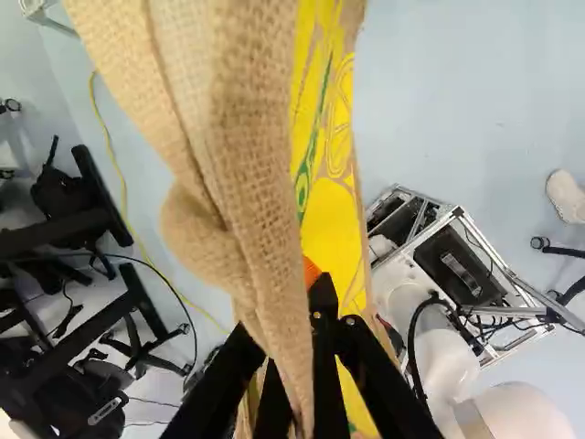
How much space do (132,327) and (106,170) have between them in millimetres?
936

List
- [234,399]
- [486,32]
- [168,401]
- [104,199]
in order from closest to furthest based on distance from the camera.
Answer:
[234,399] → [486,32] → [104,199] → [168,401]

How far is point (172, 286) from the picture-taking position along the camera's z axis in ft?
4.444

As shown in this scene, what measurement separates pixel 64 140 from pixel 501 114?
2.168 metres

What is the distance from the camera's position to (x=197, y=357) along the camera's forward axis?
1506mm

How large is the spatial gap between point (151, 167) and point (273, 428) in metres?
1.381

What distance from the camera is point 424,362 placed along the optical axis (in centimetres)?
42.6

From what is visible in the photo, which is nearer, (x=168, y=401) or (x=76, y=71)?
(x=76, y=71)

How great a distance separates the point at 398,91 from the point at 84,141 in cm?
156.3

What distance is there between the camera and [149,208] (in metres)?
1.215

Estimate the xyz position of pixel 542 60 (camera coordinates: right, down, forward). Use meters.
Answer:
(1.027, -0.715, 0.868)

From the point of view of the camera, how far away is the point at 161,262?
1.316 metres

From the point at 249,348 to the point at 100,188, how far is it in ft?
4.958

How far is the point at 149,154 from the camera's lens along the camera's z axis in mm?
1118

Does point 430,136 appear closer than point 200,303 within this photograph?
Yes

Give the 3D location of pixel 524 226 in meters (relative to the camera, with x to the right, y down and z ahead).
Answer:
(1.105, -0.010, 1.059)

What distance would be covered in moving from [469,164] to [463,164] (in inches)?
0.96

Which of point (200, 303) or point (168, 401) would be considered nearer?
point (200, 303)

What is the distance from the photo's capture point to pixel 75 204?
1.075 metres

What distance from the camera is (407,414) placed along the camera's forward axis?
8.1cm

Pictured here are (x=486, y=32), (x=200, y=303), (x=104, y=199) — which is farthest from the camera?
(x=200, y=303)

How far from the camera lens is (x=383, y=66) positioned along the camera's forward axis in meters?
0.906

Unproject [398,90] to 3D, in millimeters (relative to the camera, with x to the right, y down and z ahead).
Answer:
(400, -568, 887)
